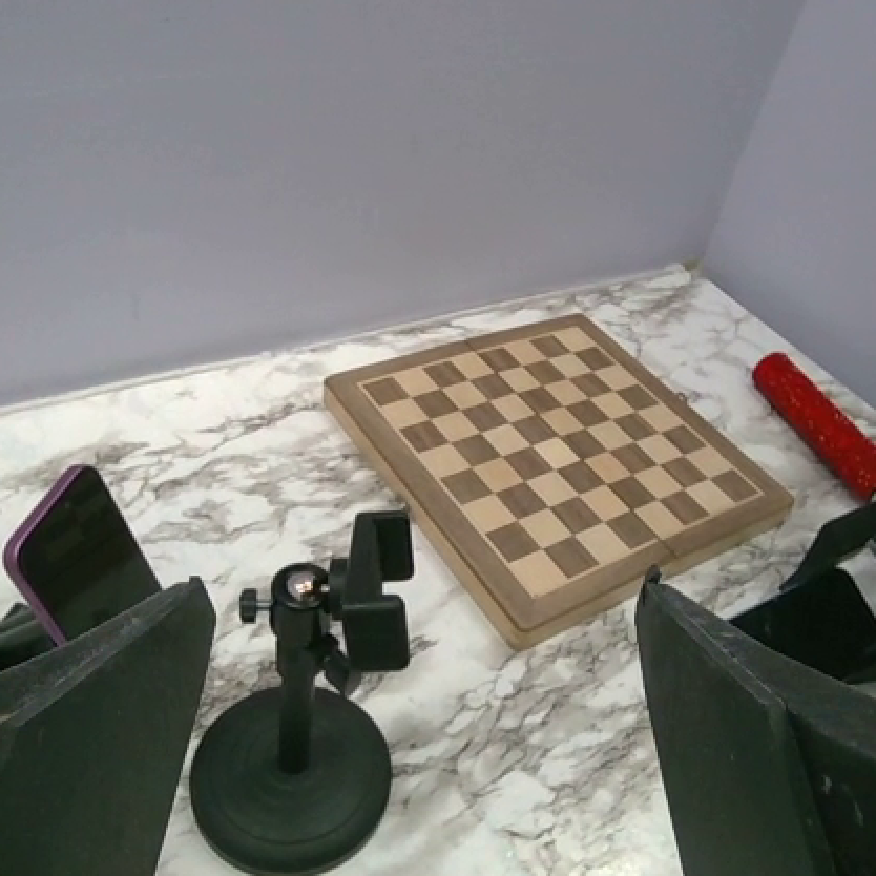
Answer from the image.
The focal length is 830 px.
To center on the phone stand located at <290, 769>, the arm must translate left.
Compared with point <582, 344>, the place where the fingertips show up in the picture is lower.
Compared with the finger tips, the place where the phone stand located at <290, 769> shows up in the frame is lower.
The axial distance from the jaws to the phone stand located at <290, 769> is 4 in.
